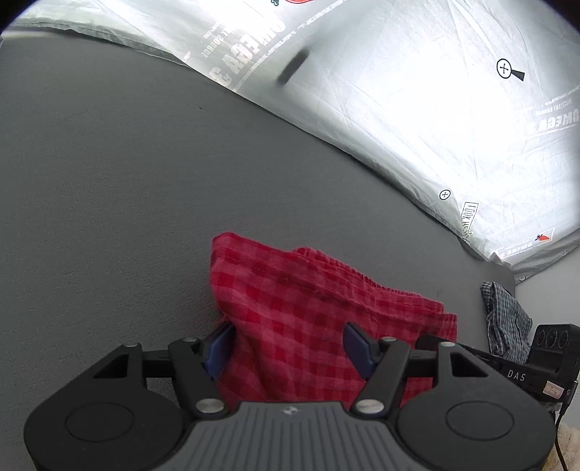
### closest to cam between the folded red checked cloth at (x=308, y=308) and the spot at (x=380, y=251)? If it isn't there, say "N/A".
folded red checked cloth at (x=308, y=308)

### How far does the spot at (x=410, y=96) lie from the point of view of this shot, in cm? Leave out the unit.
29.0

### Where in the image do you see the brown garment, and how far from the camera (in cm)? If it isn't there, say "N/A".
N/A

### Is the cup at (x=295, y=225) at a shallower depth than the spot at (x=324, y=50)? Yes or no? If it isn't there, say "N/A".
N/A

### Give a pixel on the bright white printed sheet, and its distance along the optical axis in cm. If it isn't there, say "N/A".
(x=399, y=91), 28.7 cm

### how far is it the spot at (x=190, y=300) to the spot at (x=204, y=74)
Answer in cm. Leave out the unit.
28.0

